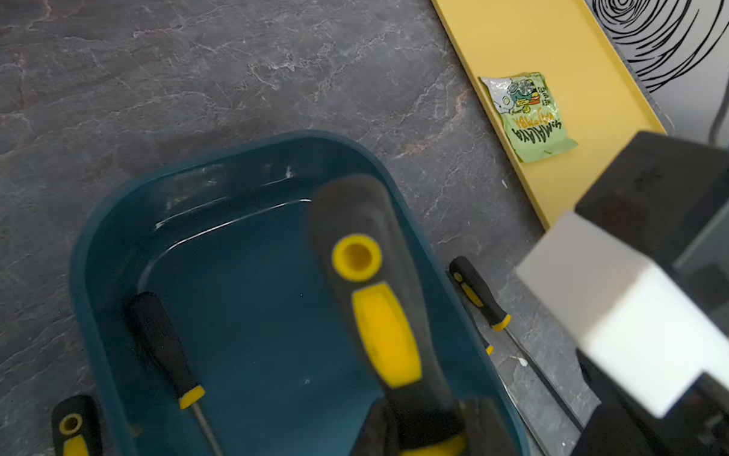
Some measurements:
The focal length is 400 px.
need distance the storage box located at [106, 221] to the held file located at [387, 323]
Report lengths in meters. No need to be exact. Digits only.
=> 0.18
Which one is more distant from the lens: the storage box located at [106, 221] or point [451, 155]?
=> point [451, 155]
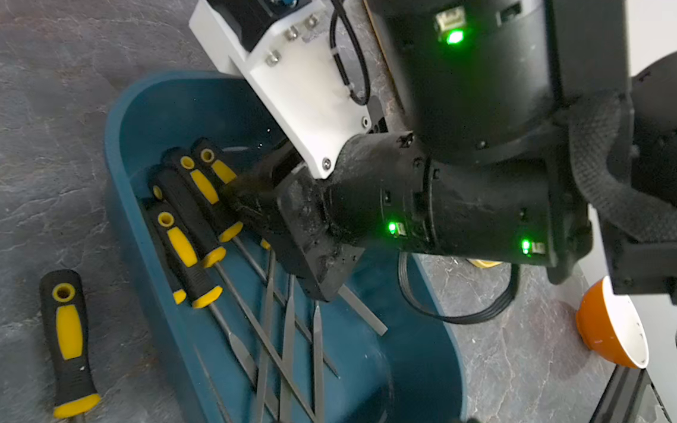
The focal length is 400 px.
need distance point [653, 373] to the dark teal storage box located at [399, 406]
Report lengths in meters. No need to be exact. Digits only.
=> 0.61
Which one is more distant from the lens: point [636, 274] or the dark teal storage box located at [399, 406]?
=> dark teal storage box located at [399, 406]
